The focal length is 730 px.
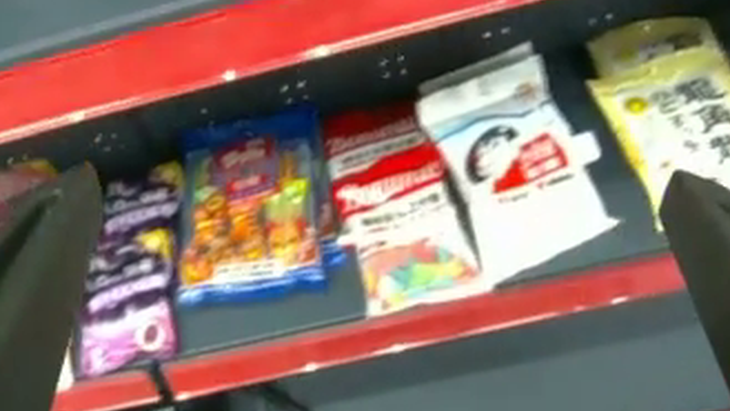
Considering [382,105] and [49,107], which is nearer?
[49,107]

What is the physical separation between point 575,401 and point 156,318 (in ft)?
1.994

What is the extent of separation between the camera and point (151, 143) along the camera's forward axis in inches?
34.74

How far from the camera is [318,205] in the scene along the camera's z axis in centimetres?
79.1

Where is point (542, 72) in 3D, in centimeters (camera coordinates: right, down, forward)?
(18.9, -14.2, 79.4)

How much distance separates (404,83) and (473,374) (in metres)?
0.458

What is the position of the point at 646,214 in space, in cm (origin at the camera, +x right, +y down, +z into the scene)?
(27.8, 1.0, 73.2)

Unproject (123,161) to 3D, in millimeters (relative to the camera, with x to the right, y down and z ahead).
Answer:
(-302, -55, 897)

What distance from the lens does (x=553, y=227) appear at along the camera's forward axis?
2.381 feet

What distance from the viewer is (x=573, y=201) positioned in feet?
2.399

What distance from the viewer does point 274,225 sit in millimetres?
772

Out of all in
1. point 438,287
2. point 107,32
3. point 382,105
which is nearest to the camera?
point 107,32

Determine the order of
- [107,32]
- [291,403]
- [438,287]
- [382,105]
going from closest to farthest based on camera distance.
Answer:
1. [107,32]
2. [438,287]
3. [382,105]
4. [291,403]

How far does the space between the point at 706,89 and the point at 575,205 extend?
0.193 metres

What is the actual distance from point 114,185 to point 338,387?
459 mm

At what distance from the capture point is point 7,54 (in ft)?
1.344

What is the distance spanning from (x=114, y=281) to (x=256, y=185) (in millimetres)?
190

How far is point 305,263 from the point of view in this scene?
0.742 m

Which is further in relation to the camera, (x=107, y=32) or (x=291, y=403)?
(x=291, y=403)

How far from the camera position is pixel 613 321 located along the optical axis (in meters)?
1.082

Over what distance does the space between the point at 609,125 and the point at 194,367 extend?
50.7cm

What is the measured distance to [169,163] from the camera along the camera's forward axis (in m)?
0.865

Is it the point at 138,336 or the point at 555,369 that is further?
the point at 555,369
